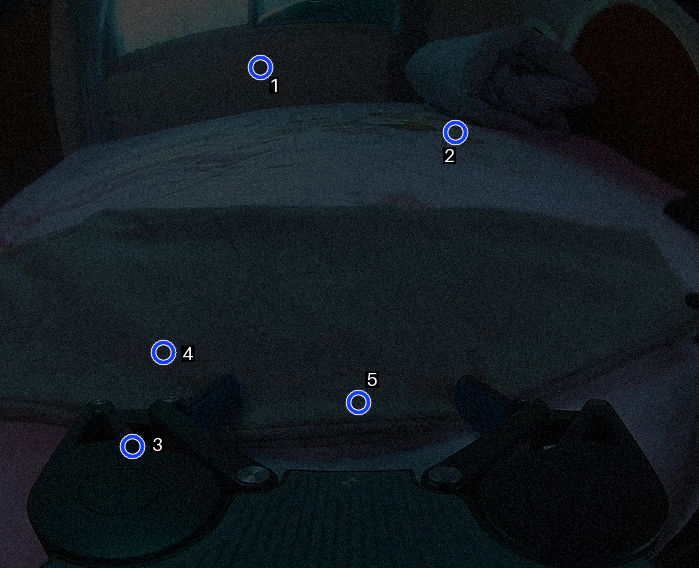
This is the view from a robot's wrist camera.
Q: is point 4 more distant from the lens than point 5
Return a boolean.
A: True
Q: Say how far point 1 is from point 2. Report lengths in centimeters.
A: 124.3
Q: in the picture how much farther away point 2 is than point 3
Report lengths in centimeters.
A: 55.5
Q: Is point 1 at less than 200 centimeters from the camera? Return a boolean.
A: True
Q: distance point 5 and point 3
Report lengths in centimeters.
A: 9.0
